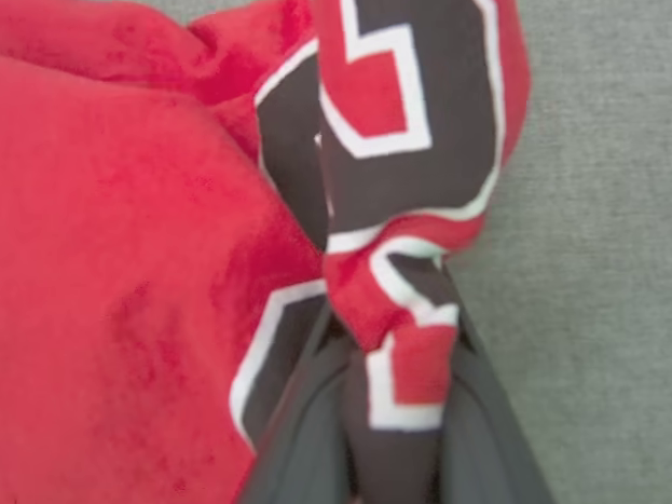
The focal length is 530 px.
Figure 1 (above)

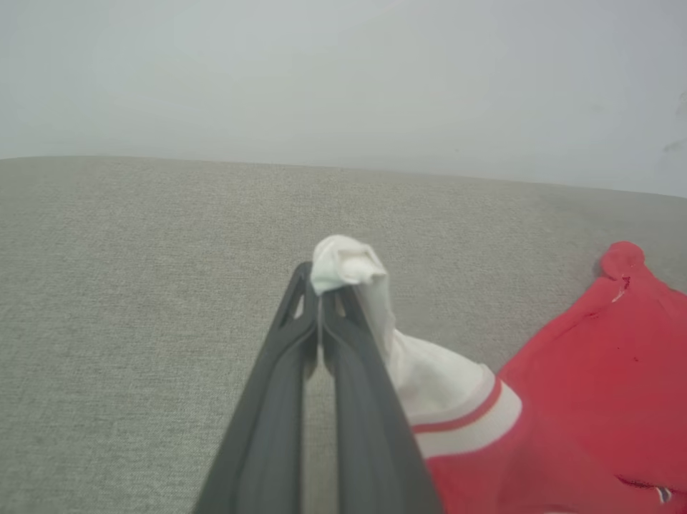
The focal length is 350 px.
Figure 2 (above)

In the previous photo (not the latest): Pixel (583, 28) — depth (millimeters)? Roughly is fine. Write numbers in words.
one hundred fifty-two millimetres
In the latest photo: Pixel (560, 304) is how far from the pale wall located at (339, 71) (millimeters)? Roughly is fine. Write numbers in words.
four hundred forty-six millimetres
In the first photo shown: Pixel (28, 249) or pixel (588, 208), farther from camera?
pixel (588, 208)
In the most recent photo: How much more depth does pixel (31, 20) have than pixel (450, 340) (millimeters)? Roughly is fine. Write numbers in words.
two hundred two millimetres
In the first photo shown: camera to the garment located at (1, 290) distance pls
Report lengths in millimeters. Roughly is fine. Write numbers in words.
one hundred seventeen millimetres
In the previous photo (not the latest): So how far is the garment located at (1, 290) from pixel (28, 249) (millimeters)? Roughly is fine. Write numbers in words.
ten millimetres
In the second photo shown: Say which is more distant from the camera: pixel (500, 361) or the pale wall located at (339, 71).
the pale wall located at (339, 71)
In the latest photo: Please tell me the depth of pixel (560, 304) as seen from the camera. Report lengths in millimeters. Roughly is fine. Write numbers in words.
two hundred eighty-four millimetres
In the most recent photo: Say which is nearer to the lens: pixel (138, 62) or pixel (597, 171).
pixel (138, 62)
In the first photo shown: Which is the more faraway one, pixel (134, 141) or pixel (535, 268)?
pixel (535, 268)
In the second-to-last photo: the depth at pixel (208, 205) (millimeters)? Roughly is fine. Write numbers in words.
one hundred nine millimetres
